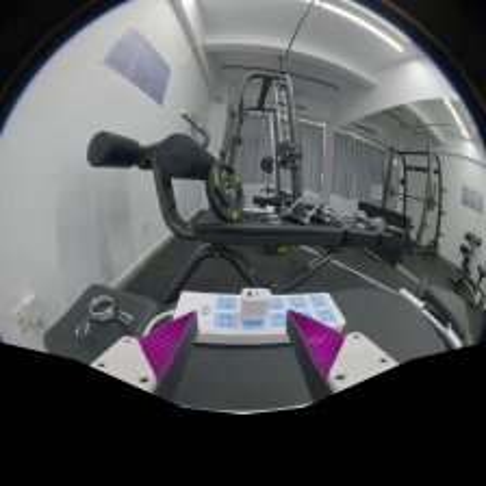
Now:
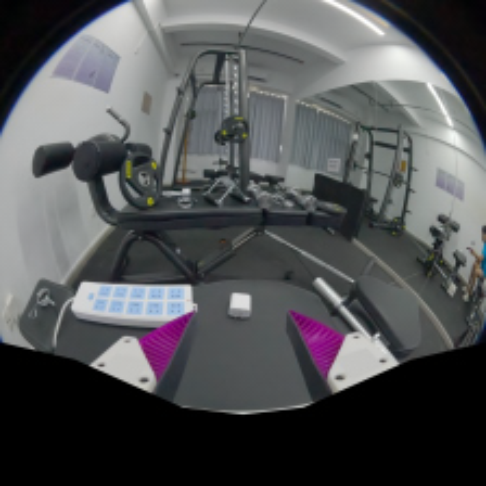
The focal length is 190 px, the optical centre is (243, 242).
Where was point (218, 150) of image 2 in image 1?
[262, 178]
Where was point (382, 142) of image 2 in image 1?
[415, 165]
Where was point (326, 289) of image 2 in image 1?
[409, 297]
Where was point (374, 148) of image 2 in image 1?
[407, 173]
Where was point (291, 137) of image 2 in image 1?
[332, 166]
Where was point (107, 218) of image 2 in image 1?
[177, 229]
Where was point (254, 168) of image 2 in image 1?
hidden
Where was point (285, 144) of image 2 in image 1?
[326, 173]
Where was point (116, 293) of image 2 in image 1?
[244, 304]
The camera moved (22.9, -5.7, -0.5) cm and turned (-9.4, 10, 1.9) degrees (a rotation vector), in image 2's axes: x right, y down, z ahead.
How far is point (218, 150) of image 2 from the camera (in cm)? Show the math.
Match in image 1: (262, 178)
Lens distortion: too large to triangulate
Depth: about 384.7 cm
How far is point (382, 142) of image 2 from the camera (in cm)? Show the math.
Match in image 1: (415, 165)
Lens distortion: too large to triangulate
Depth: about 329.0 cm
